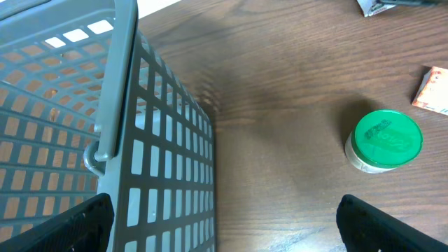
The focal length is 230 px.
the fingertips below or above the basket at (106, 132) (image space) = below
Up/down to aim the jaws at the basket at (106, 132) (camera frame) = up
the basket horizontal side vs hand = left
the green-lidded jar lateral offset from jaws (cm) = right: 17.8
